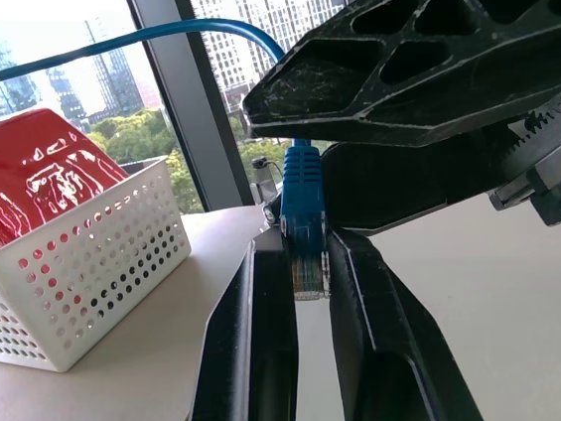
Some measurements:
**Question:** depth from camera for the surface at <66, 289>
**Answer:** 36.1 cm.

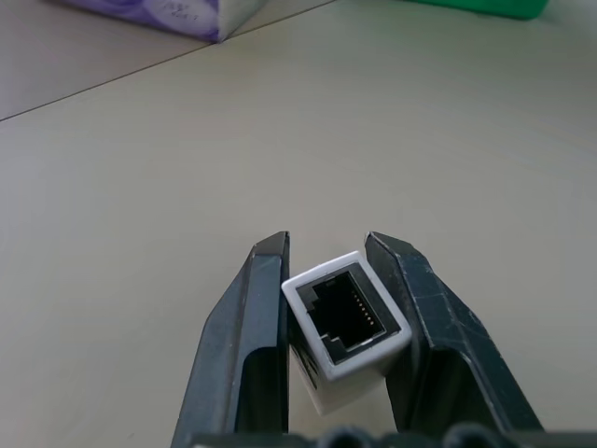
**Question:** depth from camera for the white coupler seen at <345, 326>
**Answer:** 7.3 cm.

